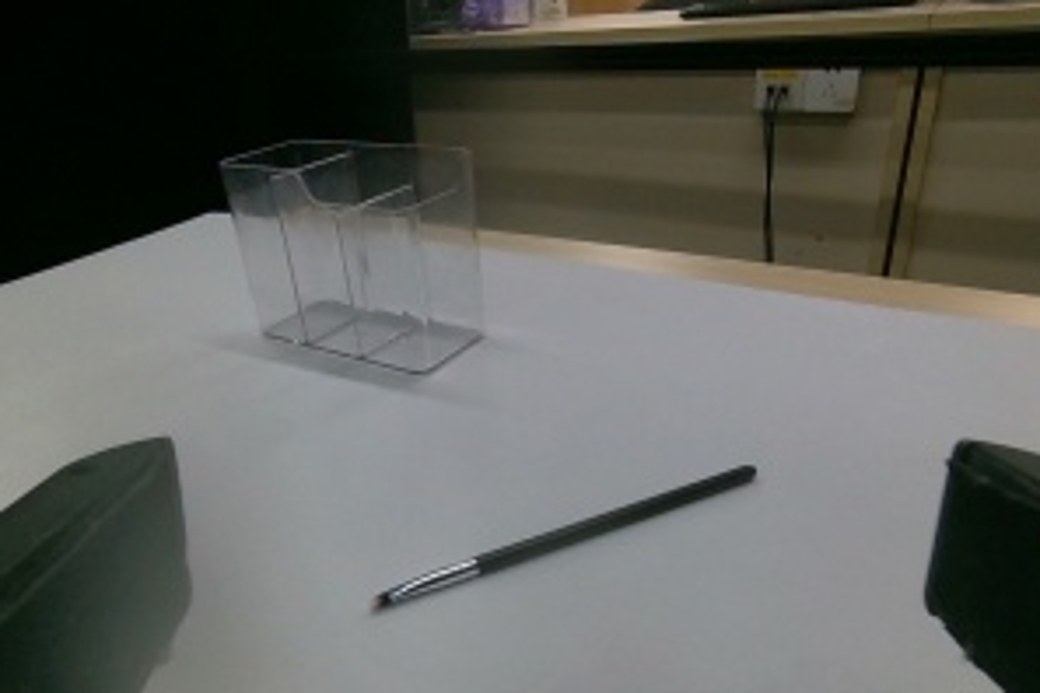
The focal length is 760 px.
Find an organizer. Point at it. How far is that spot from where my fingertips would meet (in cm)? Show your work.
Where the fingertips would meet: at (546, 456), depth ~ 11.2 cm
Organizer: at (355, 211), depth ~ 35.6 cm
Ahead = object depth - fingertip depth = 35.6 - 11.2 = 24.4 cm
Right of the fingertips ~ -7.0 cm
Down from the fingertips ~ -10.0 cm
Straight-line distance = sqrt(ahead**2 + right**2 + down**2) = sqrt(24.4**2 + (-7.0)**2 + (-10.0)**2) = 27.3 cm
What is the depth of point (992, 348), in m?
0.365
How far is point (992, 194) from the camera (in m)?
1.291
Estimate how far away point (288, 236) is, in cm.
39.2
